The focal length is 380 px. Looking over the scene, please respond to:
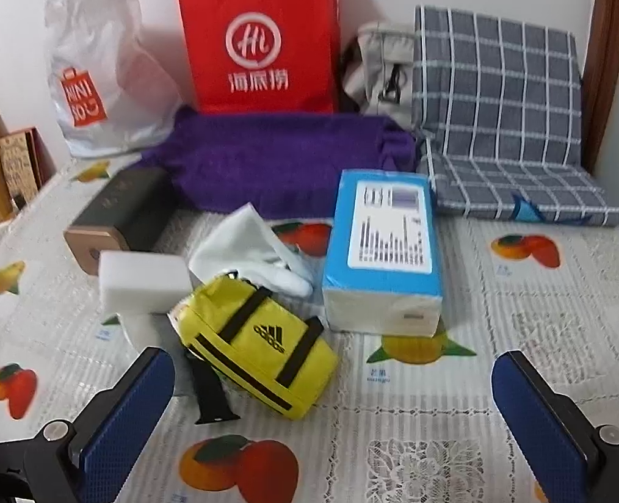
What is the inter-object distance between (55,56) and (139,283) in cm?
44.6

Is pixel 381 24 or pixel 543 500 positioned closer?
pixel 543 500

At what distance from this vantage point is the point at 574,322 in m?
0.282

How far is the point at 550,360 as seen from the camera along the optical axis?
0.257 m

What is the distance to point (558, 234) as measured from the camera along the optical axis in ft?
1.211

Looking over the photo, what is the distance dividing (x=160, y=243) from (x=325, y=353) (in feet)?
0.803

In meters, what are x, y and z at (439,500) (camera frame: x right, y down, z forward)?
(0.080, 0.161, 0.193)

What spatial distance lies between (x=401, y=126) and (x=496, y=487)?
48.2cm

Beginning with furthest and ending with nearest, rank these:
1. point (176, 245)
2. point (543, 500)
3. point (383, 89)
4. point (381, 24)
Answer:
point (383, 89) > point (381, 24) > point (176, 245) > point (543, 500)

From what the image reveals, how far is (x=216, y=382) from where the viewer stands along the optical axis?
268mm

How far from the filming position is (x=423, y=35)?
0.414 meters

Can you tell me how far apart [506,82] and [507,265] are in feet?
0.890

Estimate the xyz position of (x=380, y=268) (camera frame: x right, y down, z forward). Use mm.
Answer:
(52, 13, 275)

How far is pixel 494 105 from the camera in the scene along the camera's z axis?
443 mm

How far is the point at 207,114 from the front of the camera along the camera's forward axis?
0.579 metres

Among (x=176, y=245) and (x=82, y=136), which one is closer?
(x=176, y=245)

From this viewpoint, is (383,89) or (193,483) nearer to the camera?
(193,483)

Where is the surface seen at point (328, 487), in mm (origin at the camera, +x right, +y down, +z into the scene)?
(10, 154, 210)

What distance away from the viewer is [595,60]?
0.473m

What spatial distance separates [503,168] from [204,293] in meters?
0.422

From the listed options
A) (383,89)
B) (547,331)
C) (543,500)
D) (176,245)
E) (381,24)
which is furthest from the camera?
(383,89)

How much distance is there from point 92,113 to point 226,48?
23.7 centimetres

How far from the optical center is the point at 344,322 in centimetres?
29.3
